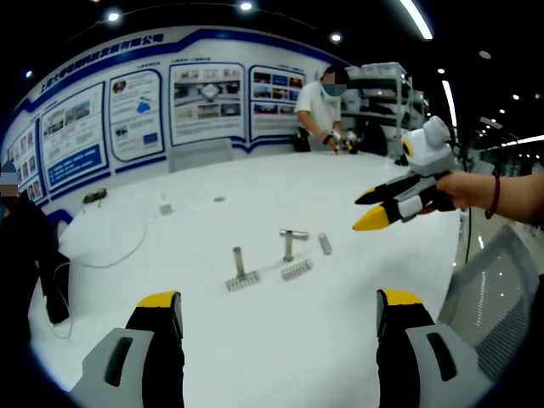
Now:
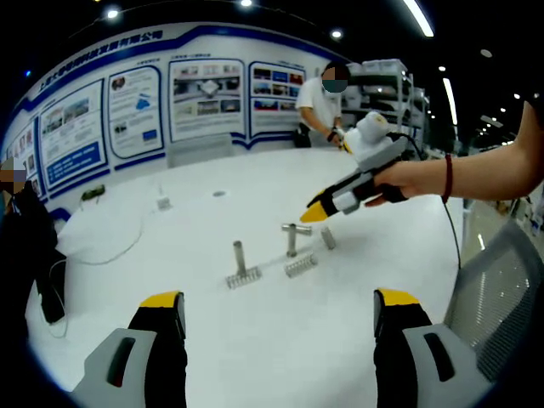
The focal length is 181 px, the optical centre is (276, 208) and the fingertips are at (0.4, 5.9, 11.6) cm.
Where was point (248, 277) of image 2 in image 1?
[246, 280]
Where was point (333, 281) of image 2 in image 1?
[329, 285]
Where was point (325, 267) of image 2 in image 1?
[320, 271]
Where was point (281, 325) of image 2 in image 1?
[278, 326]
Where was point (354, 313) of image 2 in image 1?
[350, 316]
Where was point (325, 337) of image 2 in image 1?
[320, 338]
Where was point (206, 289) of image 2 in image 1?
[206, 292]
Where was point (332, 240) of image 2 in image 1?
[328, 245]
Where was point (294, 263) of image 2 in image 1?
[290, 267]
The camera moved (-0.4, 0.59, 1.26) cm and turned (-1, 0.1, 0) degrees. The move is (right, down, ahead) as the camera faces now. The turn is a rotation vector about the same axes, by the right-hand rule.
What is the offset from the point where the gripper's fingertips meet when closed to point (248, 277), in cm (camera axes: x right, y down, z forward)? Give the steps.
Same point in image 1: (246, 280)
Lens distortion: small
Without the rotation = (246, 280) rotated by (1, -0.1, 0) degrees = (246, 276)
Shift in x = 246 - 248 = -2 px, too small to triangulate
Estimated depth ~ 24.7 cm
Right of the camera ~ -4.1 cm
Down from the camera ~ 10.0 cm
Offset = (right, down, depth) - fingertips = (-4.1, 10.0, 24.7) - (0.4, 5.9, 11.6) = (-4.5, 4.1, 13.1) cm
Between the fingers? no
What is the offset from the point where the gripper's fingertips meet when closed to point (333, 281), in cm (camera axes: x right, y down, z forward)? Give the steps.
Same point in image 1: (329, 285)
Lens distortion: small
Without the rotation = (329, 285) rotated by (1, -0.1, 0) degrees = (328, 281)
Shift in x = 328 - 333 = -5 px, too small to triangulate
Estimated depth ~ 23.6 cm
Right of the camera ~ 8.3 cm
Down from the camera ~ 10.6 cm
Offset = (right, down, depth) - fingertips = (8.3, 10.6, 23.6) - (0.4, 5.9, 11.6) = (7.9, 4.7, 12.0) cm
Between the fingers? no
